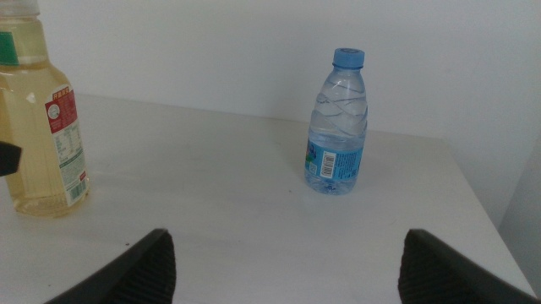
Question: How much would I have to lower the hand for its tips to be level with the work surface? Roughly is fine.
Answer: Approx. 17 cm.

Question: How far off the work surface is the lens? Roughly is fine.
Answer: Approx. 25 cm.

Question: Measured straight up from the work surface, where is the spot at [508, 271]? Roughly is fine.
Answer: Approx. 0 cm.

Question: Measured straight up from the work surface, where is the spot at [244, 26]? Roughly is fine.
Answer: Approx. 16 cm.

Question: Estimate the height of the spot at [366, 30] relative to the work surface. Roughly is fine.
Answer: Approx. 17 cm.

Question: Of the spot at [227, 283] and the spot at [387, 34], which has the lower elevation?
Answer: The spot at [227, 283].

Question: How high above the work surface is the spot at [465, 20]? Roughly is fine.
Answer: Approx. 20 cm.

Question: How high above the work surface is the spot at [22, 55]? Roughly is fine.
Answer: Approx. 16 cm.

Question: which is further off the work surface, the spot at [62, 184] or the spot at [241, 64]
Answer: The spot at [241, 64].

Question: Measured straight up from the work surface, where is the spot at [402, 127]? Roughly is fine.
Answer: Approx. 2 cm.

